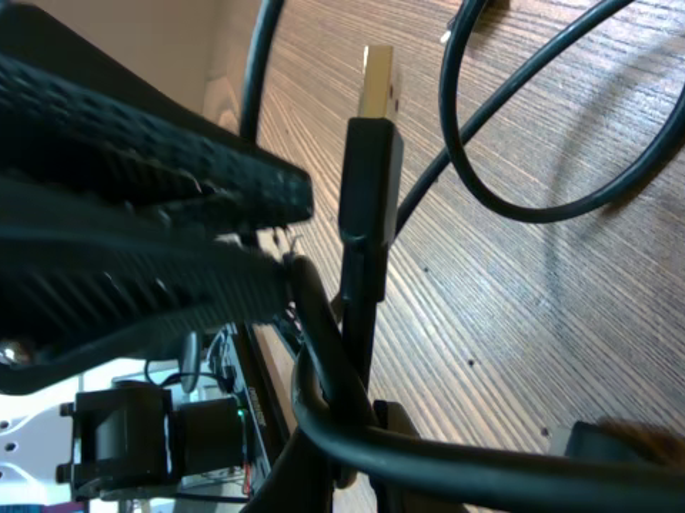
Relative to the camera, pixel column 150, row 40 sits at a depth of 681 mm.
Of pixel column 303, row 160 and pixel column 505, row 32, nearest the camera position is pixel column 505, row 32.
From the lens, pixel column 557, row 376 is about 173 mm away.
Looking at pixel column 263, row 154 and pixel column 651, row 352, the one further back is pixel column 651, row 352.
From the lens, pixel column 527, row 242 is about 187 mm away.
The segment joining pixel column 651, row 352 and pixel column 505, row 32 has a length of 143 mm.
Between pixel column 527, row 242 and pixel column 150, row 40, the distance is 683 mm.
